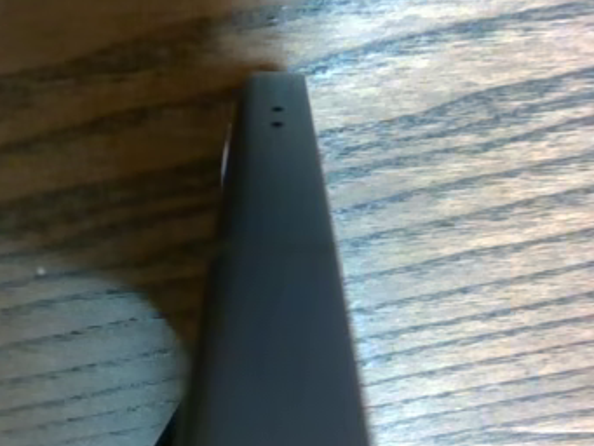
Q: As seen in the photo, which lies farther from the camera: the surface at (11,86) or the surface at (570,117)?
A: The surface at (570,117) is further.
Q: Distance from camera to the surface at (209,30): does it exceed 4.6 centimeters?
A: yes
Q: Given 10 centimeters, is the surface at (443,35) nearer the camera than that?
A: yes
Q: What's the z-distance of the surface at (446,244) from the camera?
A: I'd say 9.9 centimeters.
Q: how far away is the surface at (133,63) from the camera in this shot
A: That's 7.2 centimeters.
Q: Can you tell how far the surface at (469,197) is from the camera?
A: Its depth is about 9.4 centimeters.
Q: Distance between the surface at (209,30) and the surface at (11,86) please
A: That's roughly 2.7 centimeters.
